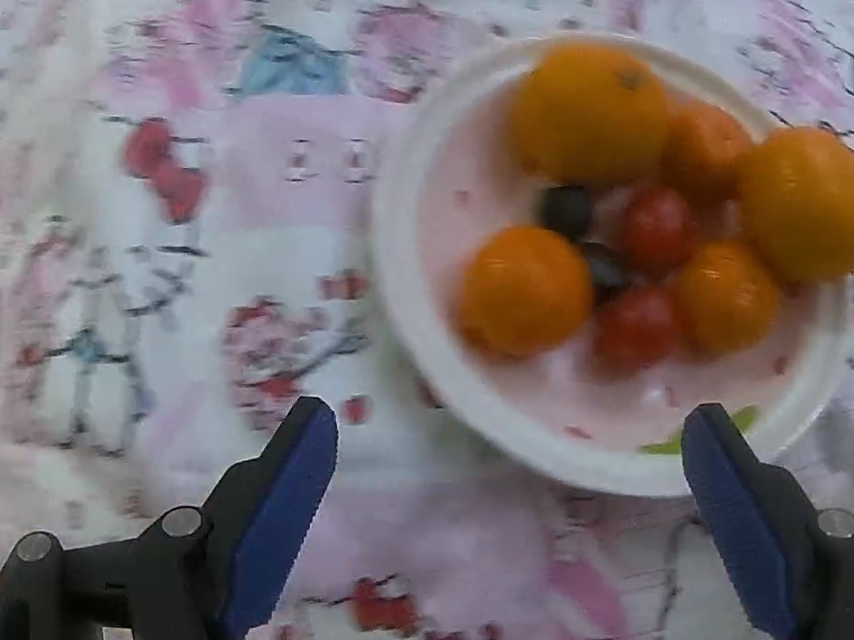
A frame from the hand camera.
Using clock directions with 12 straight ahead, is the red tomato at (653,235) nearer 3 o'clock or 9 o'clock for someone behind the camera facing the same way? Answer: 3 o'clock
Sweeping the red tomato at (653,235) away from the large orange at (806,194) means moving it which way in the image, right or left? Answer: Left
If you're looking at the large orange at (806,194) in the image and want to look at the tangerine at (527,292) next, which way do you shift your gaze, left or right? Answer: Left
